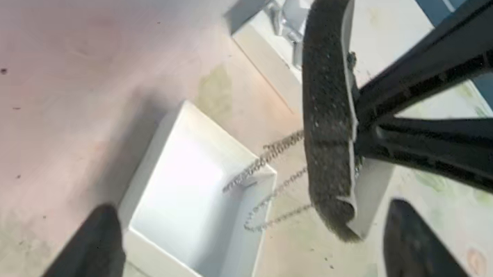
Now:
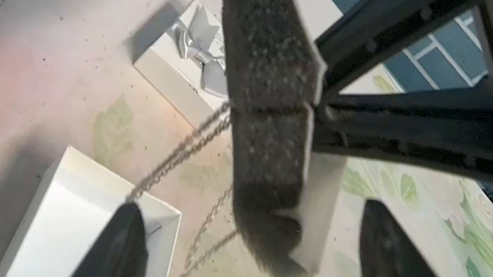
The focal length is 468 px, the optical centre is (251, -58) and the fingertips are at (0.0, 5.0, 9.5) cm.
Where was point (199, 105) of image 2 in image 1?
[290, 79]
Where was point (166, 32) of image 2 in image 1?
[262, 10]
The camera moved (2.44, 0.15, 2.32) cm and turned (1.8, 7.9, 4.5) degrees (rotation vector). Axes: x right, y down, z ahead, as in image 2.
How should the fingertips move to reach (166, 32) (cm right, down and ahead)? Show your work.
Match in image 1: (262, 10)
Lens distortion: small
Without the rotation = (262, 10) rotated by (-1.8, -7.9, -4.5) degrees = (203, 27)
Shift in x = 203 - 166 = 37 px
Pixels from centre = 203 - 251 = -48 px
Depth = (focal length * move right - pixels from centre * move ahead) / shift = (468 * 2.44 - (-48) * 2.32) / 37 = (1141.92 - (-111.36)) / 37 = 1253.28 / 37 = 33.9 cm
Right of the camera ≈ -6.1 cm
Down from the camera ≈ 6.1 cm
Offset = (right, down, depth) - fingertips = (-6.1, 6.1, 33.9) - (0.0, 5.0, 9.5) = (-6.1, 1.1, 24.4) cm
Would the fingertips close on that exact spot? no
